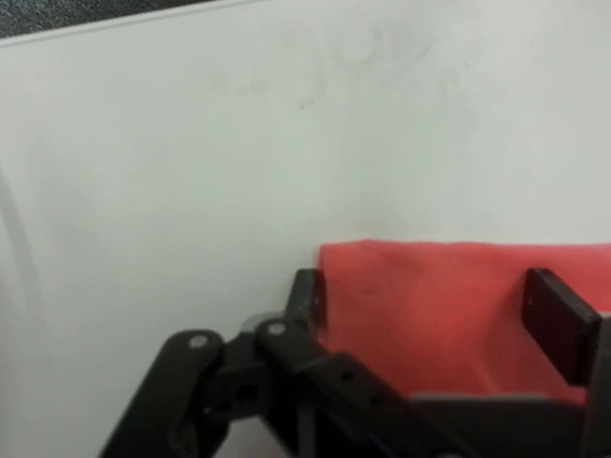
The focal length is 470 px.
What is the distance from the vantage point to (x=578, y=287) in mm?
155

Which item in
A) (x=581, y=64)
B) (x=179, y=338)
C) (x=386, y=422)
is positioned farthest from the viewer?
(x=581, y=64)

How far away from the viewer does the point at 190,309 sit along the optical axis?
0.170 metres

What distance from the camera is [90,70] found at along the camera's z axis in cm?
15.7

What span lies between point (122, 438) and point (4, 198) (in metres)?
0.114

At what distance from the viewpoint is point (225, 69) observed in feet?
0.514

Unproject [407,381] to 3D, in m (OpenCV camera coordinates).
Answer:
(0.035, 0.053, 0.160)

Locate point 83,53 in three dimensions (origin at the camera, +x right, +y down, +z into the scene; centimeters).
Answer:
(-7.2, -5.7, 15.6)

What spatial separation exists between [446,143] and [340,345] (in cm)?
7.9

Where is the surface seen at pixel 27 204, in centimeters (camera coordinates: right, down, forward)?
(-9.4, -0.8, 16.4)

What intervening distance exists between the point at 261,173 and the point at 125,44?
0.196ft

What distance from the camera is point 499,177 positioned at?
0.531ft

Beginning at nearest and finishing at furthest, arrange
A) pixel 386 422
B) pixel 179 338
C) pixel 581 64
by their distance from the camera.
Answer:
pixel 386 422 < pixel 179 338 < pixel 581 64

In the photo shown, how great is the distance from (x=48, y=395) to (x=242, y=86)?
13.1 centimetres

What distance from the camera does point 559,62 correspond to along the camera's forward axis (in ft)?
0.510

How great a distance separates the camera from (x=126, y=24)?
15.4 cm

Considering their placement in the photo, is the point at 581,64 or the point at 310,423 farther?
the point at 581,64

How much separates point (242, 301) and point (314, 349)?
0.065 meters

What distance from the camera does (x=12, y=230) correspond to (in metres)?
0.166

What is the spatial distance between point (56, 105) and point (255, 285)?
3.49 inches

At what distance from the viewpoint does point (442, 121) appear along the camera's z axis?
0.521 feet

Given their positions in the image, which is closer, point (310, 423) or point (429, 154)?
point (310, 423)
